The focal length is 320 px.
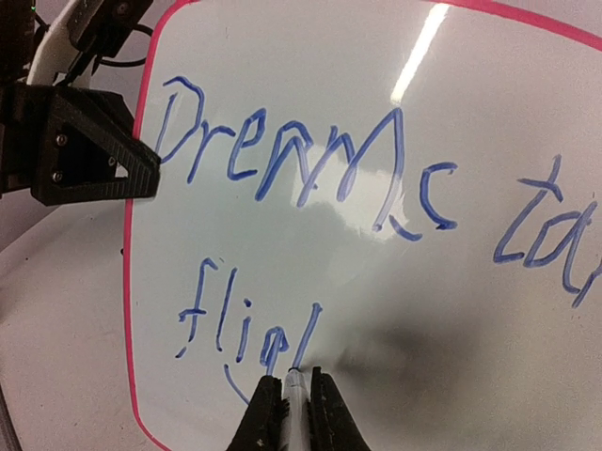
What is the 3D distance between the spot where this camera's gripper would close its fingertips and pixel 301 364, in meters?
0.041

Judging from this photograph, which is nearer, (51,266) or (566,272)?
(566,272)

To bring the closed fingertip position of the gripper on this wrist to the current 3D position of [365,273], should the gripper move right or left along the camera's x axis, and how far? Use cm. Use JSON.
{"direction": "right", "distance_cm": 2.4}

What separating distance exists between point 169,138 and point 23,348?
1.166ft

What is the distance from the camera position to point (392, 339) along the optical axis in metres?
0.116

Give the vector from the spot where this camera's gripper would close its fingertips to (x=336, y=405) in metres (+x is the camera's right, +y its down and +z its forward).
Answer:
(0.008, -0.006, -0.022)

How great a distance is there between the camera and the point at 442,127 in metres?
0.099

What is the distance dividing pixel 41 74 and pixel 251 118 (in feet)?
0.463

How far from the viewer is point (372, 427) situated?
124 millimetres

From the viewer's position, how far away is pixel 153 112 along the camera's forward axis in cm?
14.7

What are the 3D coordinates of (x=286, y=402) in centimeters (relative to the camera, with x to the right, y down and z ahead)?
(-0.2, 4.9, 8.0)

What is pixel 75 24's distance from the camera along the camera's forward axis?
0.127 metres

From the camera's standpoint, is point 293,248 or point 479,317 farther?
point 293,248

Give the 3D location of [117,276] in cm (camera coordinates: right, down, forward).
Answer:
(-21.5, 6.2, 35.2)

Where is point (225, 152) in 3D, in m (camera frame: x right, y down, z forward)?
(-0.029, -0.031, 0.133)

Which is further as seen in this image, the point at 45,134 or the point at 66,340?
the point at 66,340

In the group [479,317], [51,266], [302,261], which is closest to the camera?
[479,317]

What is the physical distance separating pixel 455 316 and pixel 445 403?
1.59 inches

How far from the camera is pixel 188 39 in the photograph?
0.133 m

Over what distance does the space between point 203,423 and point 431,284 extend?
6.12 inches

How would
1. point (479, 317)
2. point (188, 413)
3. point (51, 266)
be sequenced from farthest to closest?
point (51, 266) → point (188, 413) → point (479, 317)

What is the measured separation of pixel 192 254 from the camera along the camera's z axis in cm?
14.8

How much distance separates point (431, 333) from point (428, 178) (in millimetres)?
57

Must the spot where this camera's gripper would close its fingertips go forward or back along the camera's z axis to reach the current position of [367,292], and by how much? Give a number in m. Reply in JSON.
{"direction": "forward", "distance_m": 0.024}

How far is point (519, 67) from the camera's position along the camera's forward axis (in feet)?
0.274

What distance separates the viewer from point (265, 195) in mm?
129

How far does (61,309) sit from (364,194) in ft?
1.280
